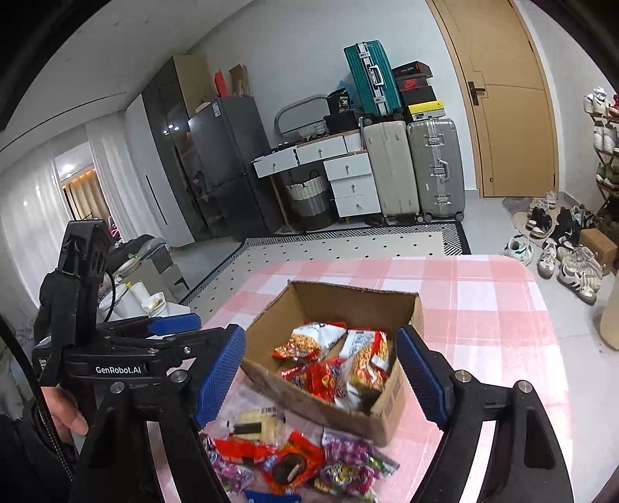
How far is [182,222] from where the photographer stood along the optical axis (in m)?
3.015

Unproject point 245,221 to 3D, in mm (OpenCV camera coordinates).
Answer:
(-828, -499, 2480)

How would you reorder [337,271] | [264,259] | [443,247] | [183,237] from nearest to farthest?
[337,271] < [443,247] < [264,259] < [183,237]

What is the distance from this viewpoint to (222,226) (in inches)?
109.55

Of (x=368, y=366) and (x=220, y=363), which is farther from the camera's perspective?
(x=368, y=366)

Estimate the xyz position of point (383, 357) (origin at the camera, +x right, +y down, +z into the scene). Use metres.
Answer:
(0.075, 0.107, 0.263)

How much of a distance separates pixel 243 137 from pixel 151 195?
1.981 meters

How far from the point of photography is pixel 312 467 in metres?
0.203

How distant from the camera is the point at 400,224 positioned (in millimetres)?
1889

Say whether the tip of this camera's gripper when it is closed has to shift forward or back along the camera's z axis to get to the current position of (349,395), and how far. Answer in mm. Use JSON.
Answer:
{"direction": "forward", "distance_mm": 117}

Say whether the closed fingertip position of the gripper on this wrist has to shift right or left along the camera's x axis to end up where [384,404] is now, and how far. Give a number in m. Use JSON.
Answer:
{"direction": "right", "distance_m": 0.055}

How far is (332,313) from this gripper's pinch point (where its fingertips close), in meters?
0.255

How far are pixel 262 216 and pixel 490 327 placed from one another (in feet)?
7.490

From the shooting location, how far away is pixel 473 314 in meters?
0.348

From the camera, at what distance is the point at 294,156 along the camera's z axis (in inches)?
74.52

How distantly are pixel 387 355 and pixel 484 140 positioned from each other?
2323 mm

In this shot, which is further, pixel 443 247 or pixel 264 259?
pixel 264 259

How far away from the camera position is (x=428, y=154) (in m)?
1.493

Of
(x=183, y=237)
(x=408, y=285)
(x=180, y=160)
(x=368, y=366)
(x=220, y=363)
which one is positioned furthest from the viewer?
(x=183, y=237)

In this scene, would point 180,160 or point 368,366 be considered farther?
point 180,160

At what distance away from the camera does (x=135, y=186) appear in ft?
8.719

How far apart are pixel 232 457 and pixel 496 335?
41.2 cm

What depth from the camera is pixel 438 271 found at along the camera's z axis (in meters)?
0.477

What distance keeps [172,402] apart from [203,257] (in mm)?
2986

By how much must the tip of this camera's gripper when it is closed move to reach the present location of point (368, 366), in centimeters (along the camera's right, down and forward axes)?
(5.4, 7.6, 12.2)

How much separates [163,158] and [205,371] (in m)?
3.549

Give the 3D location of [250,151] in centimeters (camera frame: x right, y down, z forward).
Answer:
(-69.6, -116.1, 209.5)
